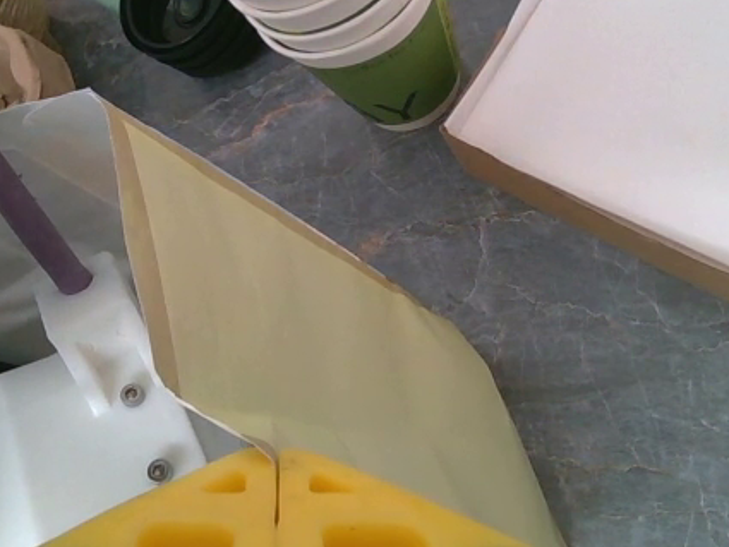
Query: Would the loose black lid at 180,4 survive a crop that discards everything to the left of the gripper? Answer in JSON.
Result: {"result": "no"}
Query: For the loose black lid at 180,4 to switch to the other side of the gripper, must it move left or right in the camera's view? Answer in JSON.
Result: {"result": "right"}
